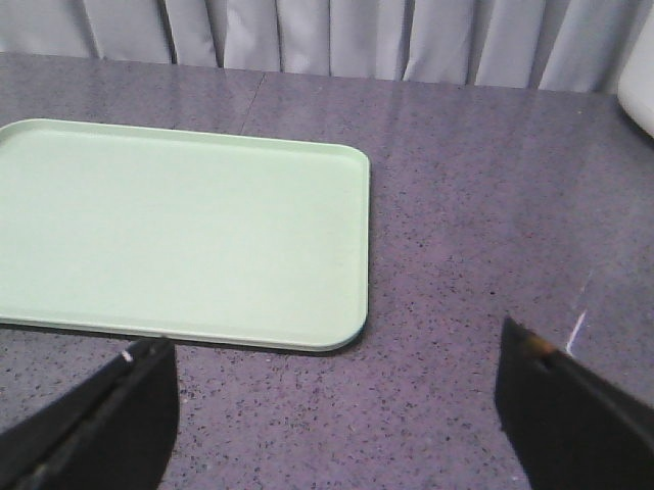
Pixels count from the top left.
Q1. Which object has the greater depth, the spot at pixel (129, 471) or the spot at pixel (208, 35)? Format: JSON
A1. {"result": "spot at pixel (208, 35)"}

Q2. Which sits in front relative to the camera, the spot at pixel (565, 293) or the spot at pixel (522, 38)? Format: JSON
A2. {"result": "spot at pixel (565, 293)"}

Q3. Which of these two is further from the camera: the spot at pixel (393, 176), the spot at pixel (596, 311)? Format: JSON
A3. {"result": "spot at pixel (393, 176)"}

Q4. depth from camera for the spot at pixel (184, 184)
Give it in millimeters. A rough figure will do. Format: JSON
A4. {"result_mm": 468}

Q5. Please determine how far apart the spot at pixel (129, 471) and the spot at pixel (522, 38) are. Give it in millimeters. A rough figure will do. Format: JSON
A5. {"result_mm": 692}

Q6. The spot at pixel (596, 311) to the spot at pixel (184, 184), how far in millimeters? A rough figure will do. Format: JSON
A6. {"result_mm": 357}

Q7. How far apart, point to point, are the spot at pixel (565, 293) and the spot at pixel (393, 176) in millimeters? A rough figure will do. Format: JSON
A7. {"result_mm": 193}

